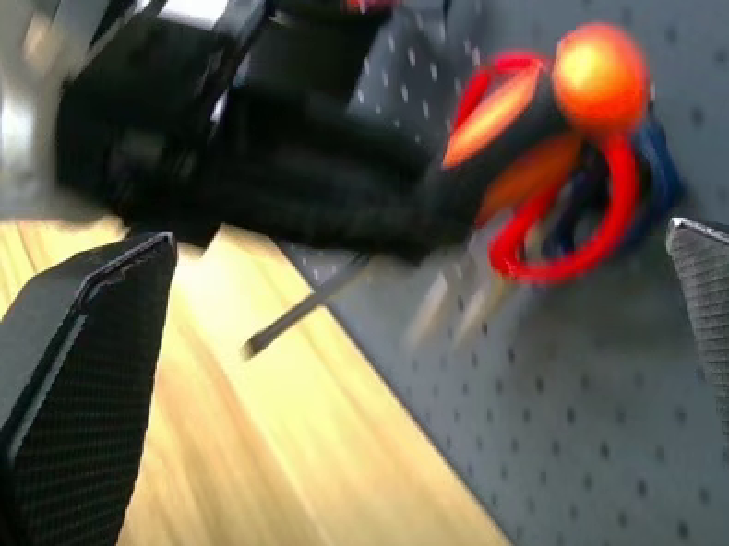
| camera depth of point column 344, row 384 | 54 cm |
| camera depth of point column 198, row 196 | 22 cm |
| camera depth of point column 96, row 279 | 8 cm |
| camera depth of point column 135, row 327 | 9 cm |
